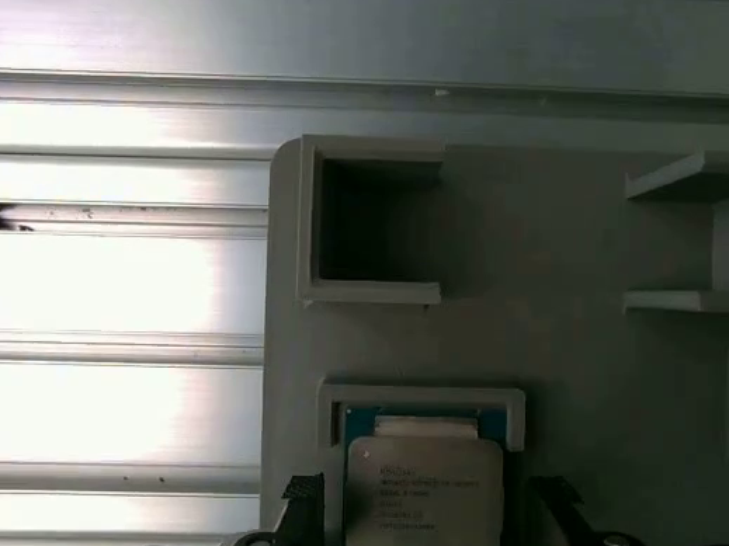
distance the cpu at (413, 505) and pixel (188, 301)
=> ~9.0 cm
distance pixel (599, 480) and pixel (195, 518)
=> ~12.4 cm
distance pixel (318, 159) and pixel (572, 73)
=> ~9.4 cm
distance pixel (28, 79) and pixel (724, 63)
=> ~21.8 cm
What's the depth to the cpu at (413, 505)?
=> 14.9 cm.
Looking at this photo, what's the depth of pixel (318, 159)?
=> Roughly 12.8 cm from the viewpoint.
